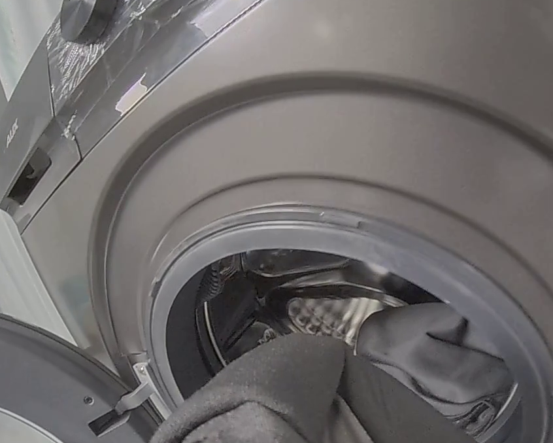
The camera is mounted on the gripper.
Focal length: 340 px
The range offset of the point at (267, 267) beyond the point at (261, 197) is 37.9 centimeters.
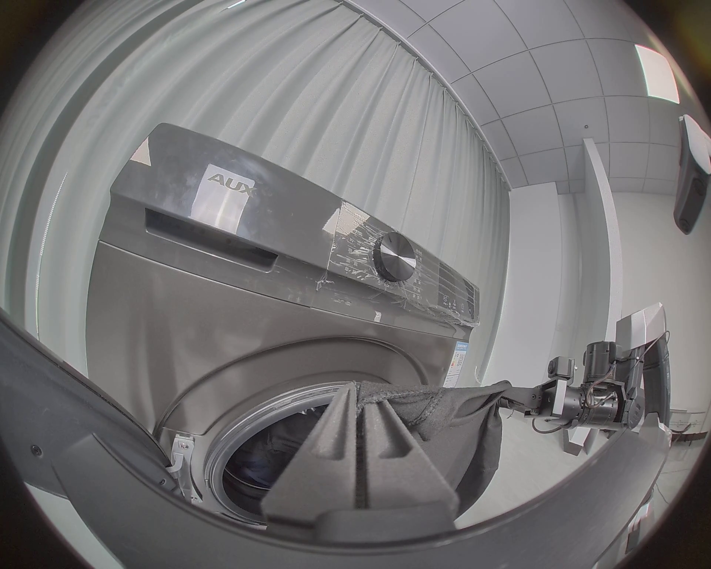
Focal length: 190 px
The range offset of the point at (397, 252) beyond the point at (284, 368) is 3.8 centimeters.
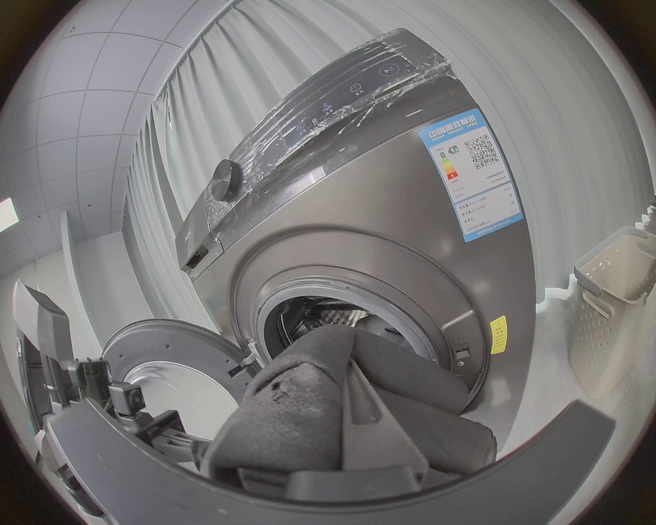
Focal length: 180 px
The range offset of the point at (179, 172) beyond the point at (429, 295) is 80.7 centimeters.
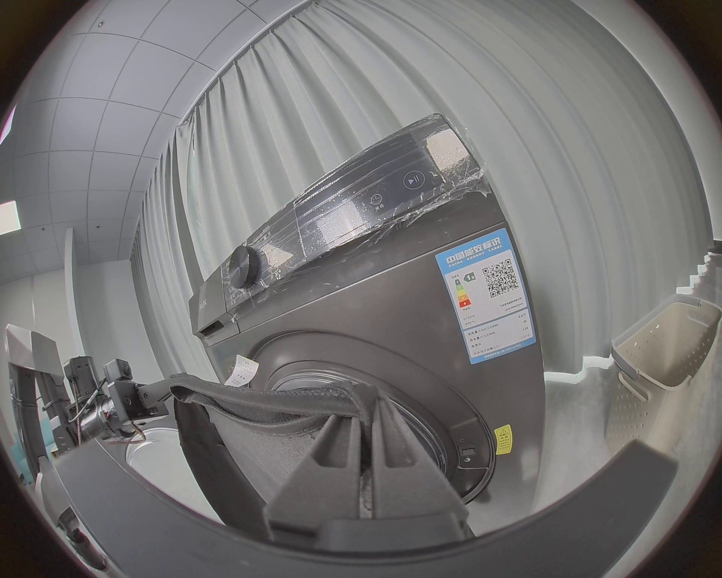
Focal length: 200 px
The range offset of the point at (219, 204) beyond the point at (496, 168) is 41.0 centimeters.
